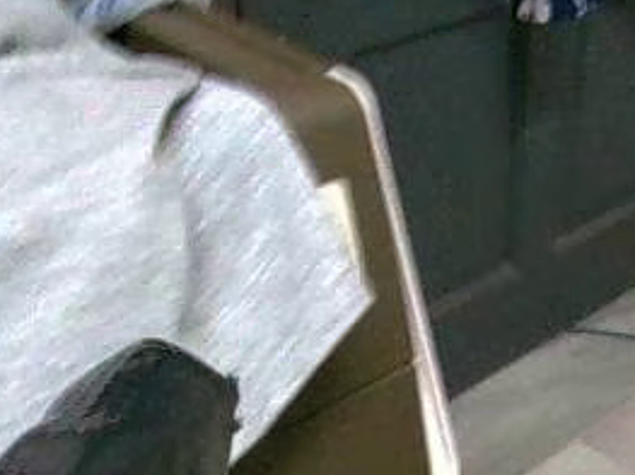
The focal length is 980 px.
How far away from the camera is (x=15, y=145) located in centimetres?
30.1

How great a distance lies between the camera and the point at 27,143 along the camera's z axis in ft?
0.992

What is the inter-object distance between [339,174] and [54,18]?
0.113 meters

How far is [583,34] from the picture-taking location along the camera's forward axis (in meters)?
1.125

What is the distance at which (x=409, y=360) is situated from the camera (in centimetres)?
39.8

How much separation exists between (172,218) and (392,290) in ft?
0.381

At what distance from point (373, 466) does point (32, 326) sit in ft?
0.545

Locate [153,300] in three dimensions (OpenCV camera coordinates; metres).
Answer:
(-0.048, 0.019, 0.298)

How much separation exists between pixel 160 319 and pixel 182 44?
16.7cm

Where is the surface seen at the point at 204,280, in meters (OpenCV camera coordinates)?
(-0.034, 0.014, 0.308)

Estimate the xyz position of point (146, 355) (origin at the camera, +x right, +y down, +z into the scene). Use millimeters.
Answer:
(-16, 11, 95)

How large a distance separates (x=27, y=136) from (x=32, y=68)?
0.044 metres

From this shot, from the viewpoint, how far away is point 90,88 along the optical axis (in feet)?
1.076

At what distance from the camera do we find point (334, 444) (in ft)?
1.250

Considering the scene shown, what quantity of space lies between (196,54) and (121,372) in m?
0.337

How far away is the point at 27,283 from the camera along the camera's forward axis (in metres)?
0.286

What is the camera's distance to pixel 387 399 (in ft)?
1.290

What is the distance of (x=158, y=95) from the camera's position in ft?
1.078
